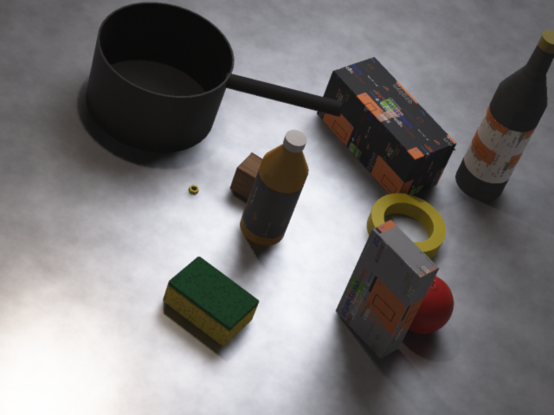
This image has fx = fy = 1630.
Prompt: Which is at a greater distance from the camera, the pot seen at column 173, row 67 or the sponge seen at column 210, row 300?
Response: the pot

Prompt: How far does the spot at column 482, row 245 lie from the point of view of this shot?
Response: 2.39 m

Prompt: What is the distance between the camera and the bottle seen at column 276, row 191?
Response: 2.20 m

